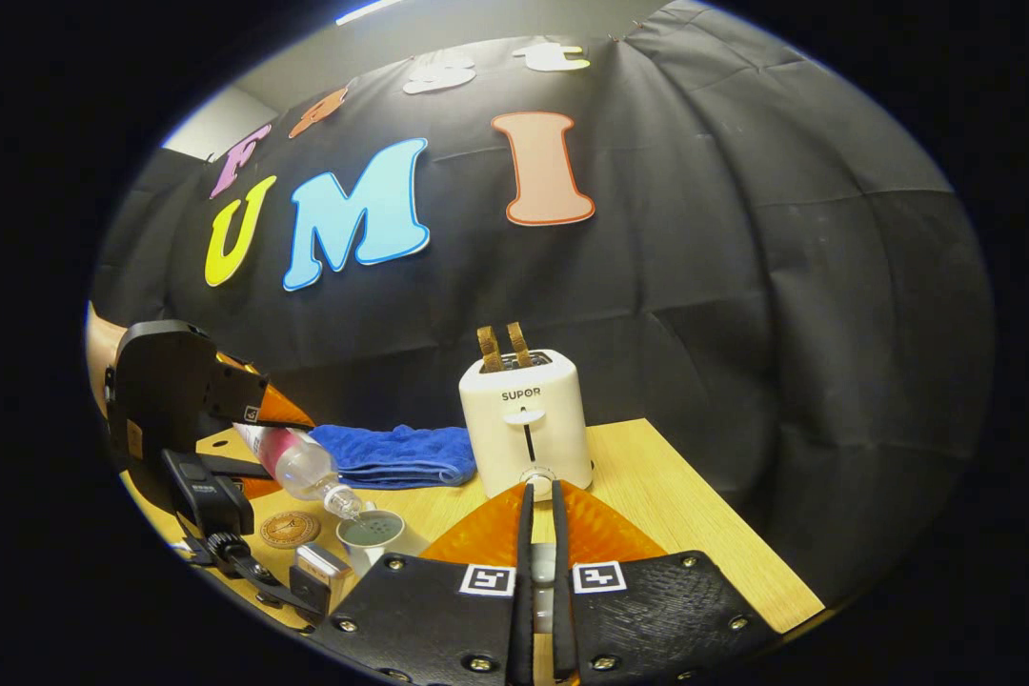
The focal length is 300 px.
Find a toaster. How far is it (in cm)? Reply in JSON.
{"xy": [522, 406], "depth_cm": 28.0}
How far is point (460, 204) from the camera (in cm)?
47.6
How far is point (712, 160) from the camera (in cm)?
38.4
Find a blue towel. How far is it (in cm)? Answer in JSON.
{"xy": [404, 458], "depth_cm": 37.8}
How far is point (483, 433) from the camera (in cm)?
28.9
